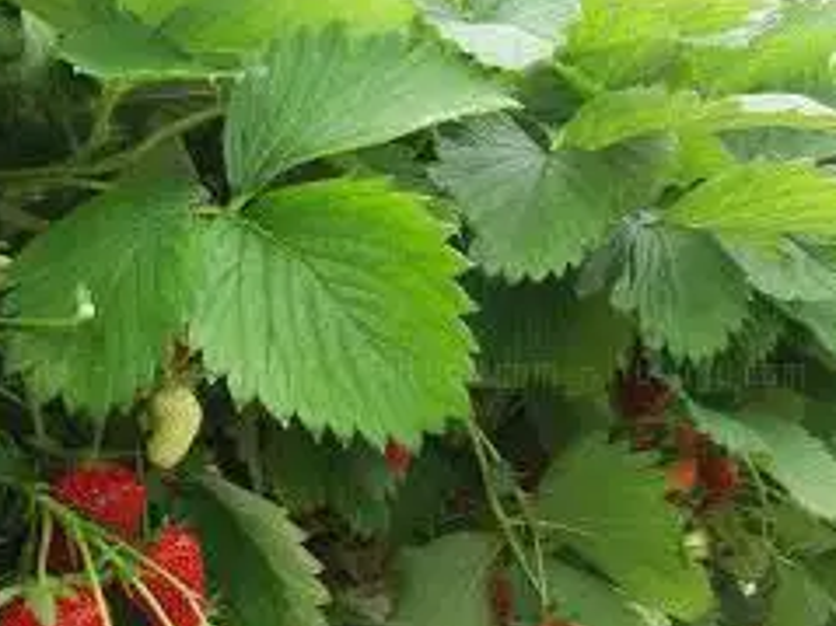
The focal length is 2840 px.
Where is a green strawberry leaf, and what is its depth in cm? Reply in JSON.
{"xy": [341, 99], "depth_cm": 85.9}
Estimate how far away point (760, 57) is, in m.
1.17
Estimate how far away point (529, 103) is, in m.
1.09
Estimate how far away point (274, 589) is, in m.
0.94
